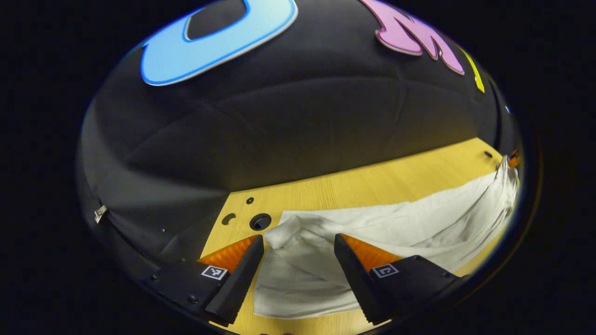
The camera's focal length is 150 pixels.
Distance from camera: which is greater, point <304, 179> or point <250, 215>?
point <304, 179>
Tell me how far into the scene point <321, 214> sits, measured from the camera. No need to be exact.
28 cm
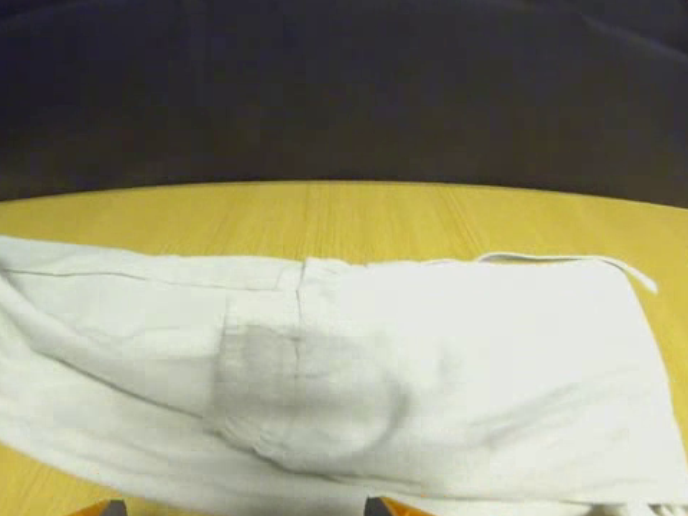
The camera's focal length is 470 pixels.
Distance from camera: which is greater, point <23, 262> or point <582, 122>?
point <582, 122>
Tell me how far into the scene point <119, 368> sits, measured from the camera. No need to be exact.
22 cm
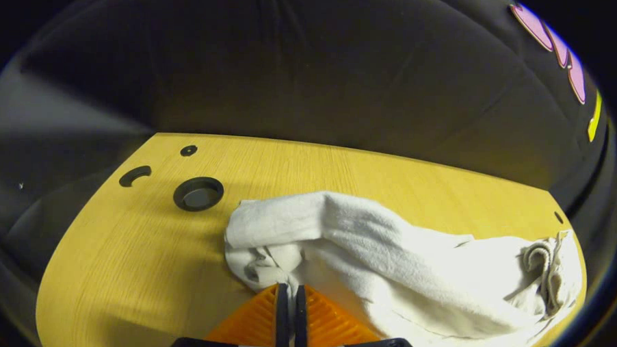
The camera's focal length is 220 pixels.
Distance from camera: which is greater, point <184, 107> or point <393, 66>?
point <184, 107>
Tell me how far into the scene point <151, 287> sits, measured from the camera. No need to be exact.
11 cm
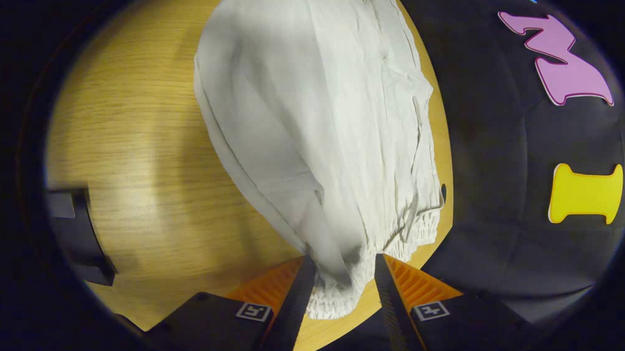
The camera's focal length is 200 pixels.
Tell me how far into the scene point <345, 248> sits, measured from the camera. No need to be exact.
15 cm
